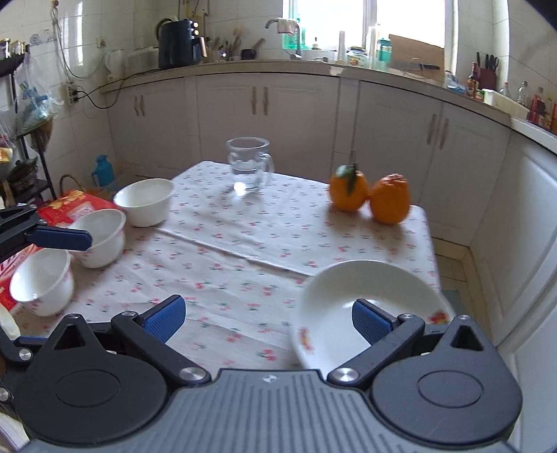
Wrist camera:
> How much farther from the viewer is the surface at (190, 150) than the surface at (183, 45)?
35.0 cm
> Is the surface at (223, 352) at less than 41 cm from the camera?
Yes
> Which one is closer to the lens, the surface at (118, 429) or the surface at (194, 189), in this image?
The surface at (118, 429)
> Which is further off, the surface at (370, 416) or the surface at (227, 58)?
The surface at (227, 58)
